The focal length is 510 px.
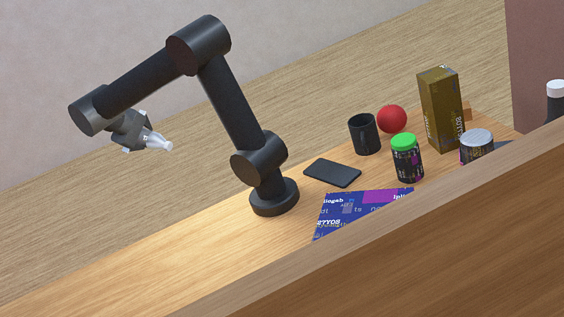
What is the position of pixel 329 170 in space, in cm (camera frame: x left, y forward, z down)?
(-12.5, 134.3, 3.1)

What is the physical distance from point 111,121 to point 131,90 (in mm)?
169

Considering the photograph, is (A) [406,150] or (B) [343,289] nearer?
(B) [343,289]

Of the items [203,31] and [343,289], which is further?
[203,31]

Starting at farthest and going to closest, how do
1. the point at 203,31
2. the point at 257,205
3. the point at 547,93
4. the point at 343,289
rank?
the point at 257,205 > the point at 203,31 > the point at 547,93 > the point at 343,289

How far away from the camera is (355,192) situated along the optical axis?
115.1cm

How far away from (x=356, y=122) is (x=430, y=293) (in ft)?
3.628

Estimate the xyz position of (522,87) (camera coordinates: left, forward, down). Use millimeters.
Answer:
(-720, 1532, -212)

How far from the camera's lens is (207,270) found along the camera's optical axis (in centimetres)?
117.5

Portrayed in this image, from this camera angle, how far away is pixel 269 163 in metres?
1.202

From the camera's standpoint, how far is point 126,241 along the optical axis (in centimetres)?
257.0

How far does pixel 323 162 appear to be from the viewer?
138.0 centimetres

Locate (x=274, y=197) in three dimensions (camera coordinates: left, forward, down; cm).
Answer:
(1.9, 126.2, 9.7)

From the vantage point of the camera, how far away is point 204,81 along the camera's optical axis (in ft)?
3.699

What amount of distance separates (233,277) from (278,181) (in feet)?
0.847

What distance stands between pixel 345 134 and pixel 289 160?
0.338 m

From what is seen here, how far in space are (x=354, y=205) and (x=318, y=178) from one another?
0.230m

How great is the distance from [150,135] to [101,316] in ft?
1.913

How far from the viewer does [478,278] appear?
0.303 meters

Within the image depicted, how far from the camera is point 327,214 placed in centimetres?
111.5

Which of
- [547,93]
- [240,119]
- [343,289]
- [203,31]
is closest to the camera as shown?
[343,289]

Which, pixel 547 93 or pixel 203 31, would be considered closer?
pixel 547 93

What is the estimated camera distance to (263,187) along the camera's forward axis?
1246 millimetres
